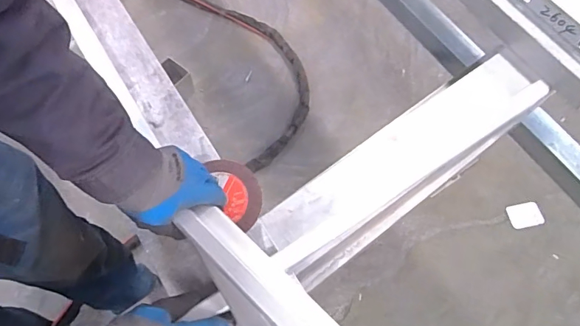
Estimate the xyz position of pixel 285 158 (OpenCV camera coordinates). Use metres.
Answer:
(-0.013, -0.013, 1.404)

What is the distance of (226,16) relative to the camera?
159.7 cm

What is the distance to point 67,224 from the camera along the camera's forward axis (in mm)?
759

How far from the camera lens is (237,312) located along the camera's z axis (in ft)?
1.69

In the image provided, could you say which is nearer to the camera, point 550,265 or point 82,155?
point 82,155

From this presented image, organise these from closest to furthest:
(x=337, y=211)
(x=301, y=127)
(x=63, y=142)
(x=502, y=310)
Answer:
1. (x=63, y=142)
2. (x=337, y=211)
3. (x=502, y=310)
4. (x=301, y=127)

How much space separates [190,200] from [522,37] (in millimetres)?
642

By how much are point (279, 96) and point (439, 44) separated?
0.59 meters

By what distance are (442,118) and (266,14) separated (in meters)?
1.03

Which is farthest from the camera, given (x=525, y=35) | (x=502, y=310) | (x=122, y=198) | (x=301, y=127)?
(x=301, y=127)

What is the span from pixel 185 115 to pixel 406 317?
0.91 m

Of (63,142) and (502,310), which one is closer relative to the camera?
(63,142)

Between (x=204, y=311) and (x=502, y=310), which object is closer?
(x=204, y=311)

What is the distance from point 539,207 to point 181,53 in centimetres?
126.9

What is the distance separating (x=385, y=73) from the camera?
1.56m

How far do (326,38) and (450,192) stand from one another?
0.69m

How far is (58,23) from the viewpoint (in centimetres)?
42.7

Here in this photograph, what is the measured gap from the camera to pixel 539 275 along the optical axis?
129.5 cm

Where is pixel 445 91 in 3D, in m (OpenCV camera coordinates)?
(0.273, -0.126, 0.781)

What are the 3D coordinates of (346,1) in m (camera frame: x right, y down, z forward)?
(0.216, -0.616, 1.697)

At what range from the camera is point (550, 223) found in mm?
1346

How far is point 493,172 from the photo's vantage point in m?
1.40

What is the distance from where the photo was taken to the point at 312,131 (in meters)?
1.47
